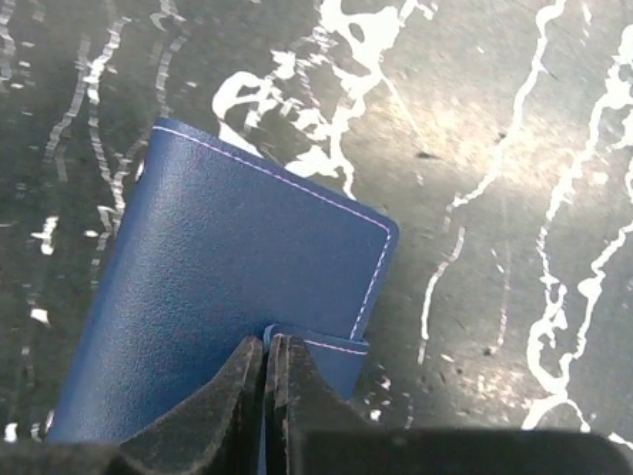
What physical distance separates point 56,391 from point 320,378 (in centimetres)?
17.3

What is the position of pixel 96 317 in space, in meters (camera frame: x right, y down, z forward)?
(-0.059, 0.021, 0.147)

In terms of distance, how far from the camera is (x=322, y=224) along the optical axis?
0.161 metres

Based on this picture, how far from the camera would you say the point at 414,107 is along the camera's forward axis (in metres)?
0.210

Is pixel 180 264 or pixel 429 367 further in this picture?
pixel 429 367

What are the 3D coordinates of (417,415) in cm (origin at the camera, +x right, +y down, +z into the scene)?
(4.0, 7.0, 21.7)

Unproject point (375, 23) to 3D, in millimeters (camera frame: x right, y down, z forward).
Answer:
(21, -77, 210)

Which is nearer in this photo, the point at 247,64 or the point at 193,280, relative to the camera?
the point at 193,280

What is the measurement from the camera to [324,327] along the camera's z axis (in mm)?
166

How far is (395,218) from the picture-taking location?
213mm

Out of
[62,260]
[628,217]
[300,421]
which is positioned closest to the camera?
[300,421]

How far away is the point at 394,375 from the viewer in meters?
0.217

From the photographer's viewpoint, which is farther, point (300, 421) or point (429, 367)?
point (429, 367)

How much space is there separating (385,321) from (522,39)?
112 millimetres

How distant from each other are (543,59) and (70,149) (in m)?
0.182

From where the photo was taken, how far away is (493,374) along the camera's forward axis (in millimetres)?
213

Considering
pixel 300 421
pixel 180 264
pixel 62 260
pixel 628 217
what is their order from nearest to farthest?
pixel 300 421
pixel 180 264
pixel 628 217
pixel 62 260

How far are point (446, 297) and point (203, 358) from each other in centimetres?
10.2

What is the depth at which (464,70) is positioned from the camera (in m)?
0.207

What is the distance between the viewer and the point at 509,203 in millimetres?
208

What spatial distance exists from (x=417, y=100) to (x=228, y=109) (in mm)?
70

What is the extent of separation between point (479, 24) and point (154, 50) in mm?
121

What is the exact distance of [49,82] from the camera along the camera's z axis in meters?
0.225
